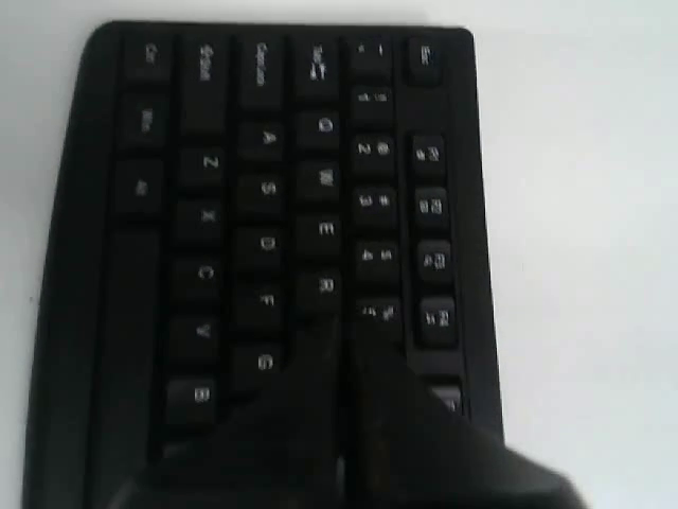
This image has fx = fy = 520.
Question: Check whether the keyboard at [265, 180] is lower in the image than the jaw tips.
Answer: No.

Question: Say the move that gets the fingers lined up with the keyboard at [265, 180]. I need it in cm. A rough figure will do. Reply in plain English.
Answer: That's 2 centimeters to the left and 3 centimeters up.

